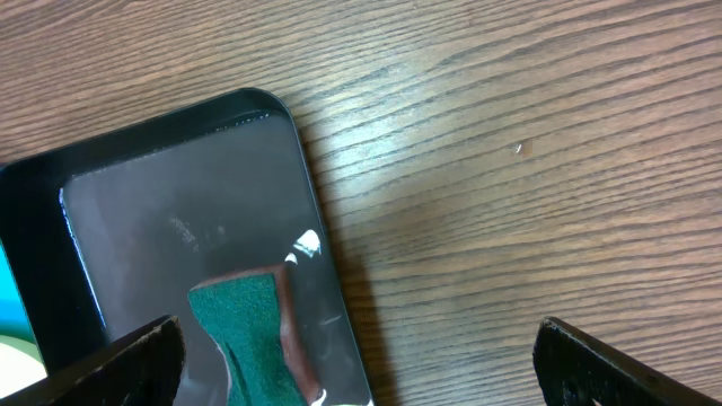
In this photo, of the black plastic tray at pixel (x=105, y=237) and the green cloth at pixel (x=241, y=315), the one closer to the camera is the green cloth.
